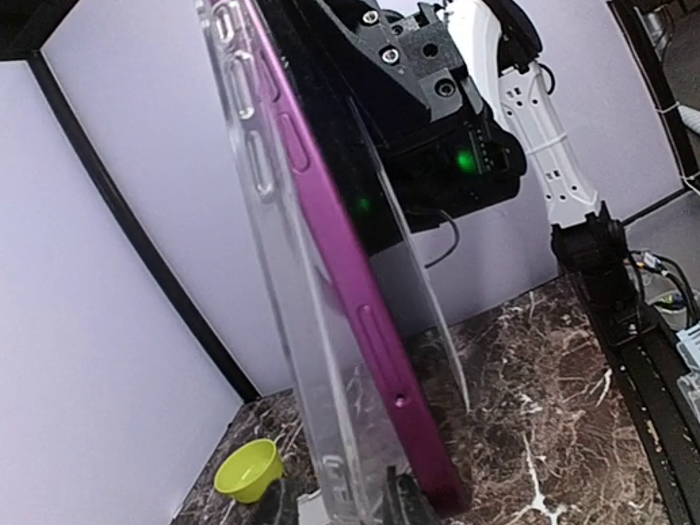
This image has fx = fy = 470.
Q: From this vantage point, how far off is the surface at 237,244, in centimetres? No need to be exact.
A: 91cm.
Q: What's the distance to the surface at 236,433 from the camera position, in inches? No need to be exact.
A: 34in.
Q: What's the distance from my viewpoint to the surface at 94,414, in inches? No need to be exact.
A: 27in.
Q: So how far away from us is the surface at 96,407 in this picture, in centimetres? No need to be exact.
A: 69cm.
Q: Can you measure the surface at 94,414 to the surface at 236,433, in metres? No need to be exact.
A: 0.28m.
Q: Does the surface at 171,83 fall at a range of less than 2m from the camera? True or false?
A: True.
